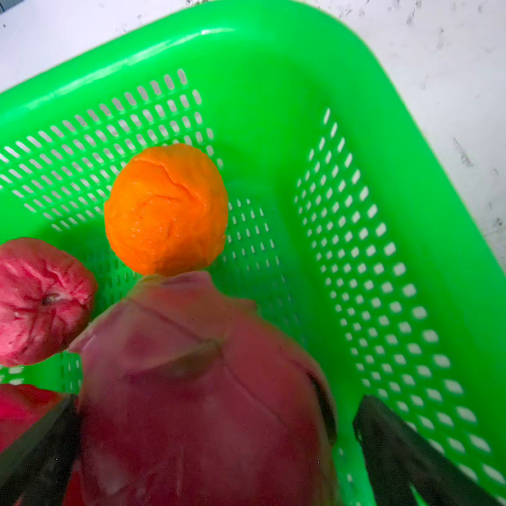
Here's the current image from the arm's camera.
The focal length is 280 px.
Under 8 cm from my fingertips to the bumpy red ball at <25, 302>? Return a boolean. false
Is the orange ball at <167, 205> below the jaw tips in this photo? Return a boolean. false
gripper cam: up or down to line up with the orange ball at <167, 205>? up
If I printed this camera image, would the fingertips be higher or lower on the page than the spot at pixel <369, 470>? higher
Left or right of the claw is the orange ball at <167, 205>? left
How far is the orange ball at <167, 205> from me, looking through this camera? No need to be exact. 14 cm
